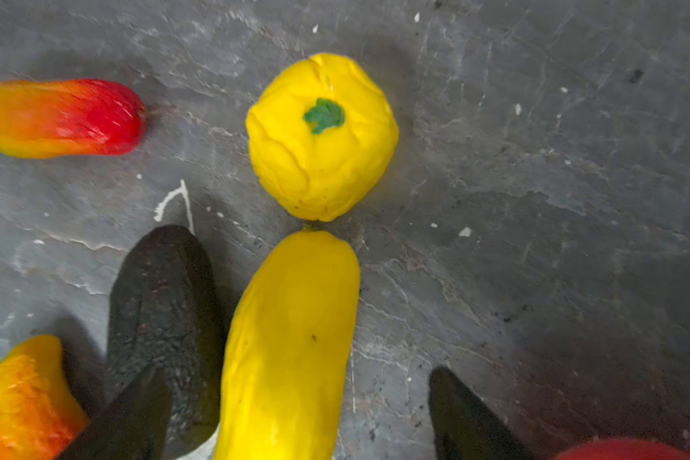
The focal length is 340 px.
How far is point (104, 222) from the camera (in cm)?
18.9
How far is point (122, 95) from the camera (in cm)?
16.8
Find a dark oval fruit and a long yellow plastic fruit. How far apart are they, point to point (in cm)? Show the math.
Dark oval fruit: at (165, 329), depth ≈ 14.8 cm
Long yellow plastic fruit: at (290, 335), depth ≈ 12.8 cm
Difference in the image plane ≈ 5.5 cm
Depth difference = 14.8 − 12.8 = 2.0 cm
Total distance = √(difference in the image plane² + depth difference²) = √(5.5² + 2.0²) = 5.9 cm
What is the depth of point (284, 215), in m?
0.18
